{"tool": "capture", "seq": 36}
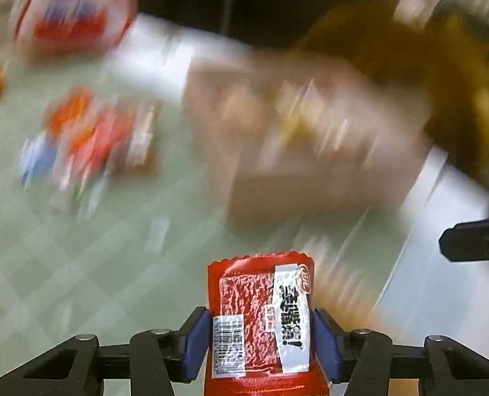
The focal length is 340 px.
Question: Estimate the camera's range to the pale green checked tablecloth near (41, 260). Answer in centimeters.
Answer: 23.2

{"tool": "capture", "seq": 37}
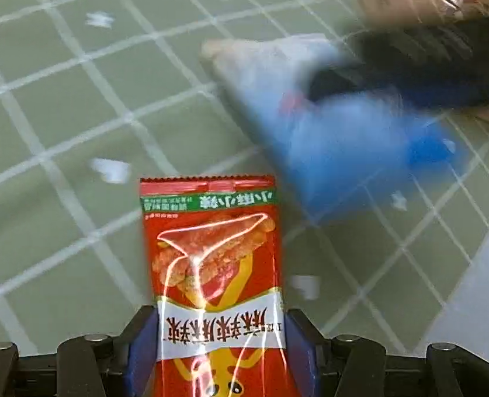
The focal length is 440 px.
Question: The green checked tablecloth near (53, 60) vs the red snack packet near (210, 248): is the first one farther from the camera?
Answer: yep

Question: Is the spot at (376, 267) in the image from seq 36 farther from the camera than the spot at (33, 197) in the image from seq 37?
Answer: yep

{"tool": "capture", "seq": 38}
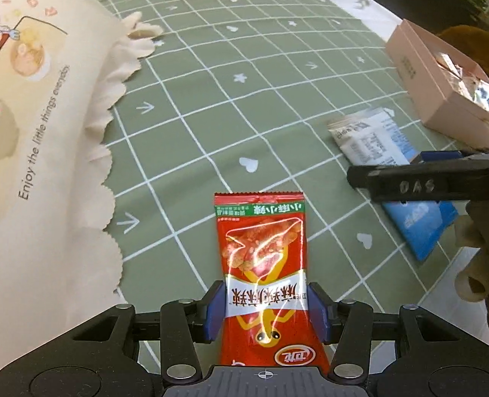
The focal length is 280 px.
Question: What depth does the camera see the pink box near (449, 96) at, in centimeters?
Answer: 25.2

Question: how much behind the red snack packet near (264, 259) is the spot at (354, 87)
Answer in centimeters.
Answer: 14.4

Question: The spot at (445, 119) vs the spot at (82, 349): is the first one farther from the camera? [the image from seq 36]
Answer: yep

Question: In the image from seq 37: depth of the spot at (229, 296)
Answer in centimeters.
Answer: 15.2

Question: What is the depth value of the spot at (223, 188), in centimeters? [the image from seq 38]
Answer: 20.7

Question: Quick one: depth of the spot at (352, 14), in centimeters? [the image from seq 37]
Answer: 36.0

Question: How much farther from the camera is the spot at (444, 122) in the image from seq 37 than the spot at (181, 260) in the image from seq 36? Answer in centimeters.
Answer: 8.1

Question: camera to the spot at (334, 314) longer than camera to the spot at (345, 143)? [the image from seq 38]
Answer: nope

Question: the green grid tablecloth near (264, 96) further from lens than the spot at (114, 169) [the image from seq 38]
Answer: yep

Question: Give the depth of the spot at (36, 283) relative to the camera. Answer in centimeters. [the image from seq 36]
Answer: 21.8

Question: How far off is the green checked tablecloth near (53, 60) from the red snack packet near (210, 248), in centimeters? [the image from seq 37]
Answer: 13.9

